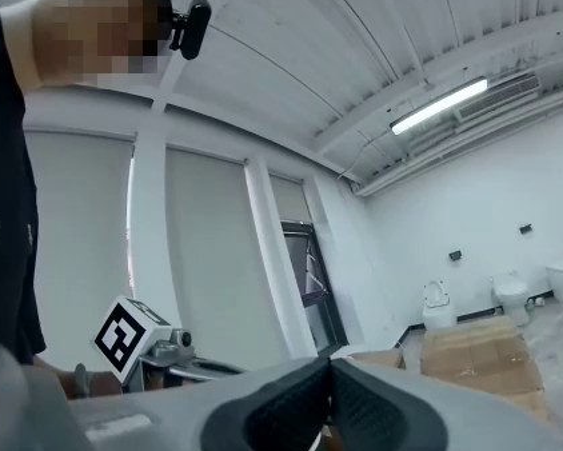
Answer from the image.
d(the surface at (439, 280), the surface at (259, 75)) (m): 3.33
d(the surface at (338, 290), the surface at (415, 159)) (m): 2.21
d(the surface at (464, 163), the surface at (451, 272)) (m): 1.72
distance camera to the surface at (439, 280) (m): 2.29
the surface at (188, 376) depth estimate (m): 0.15
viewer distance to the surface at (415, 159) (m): 2.52
